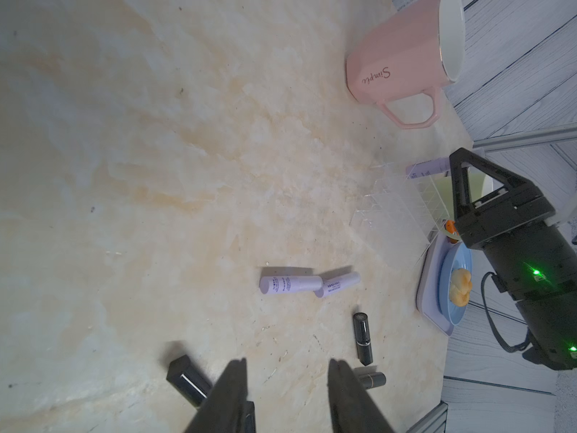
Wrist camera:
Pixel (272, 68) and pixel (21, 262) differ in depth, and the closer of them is pixel (21, 262).
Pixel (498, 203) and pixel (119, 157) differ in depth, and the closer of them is pixel (119, 157).
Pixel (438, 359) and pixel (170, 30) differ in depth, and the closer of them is pixel (170, 30).
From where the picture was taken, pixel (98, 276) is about 153 mm away.
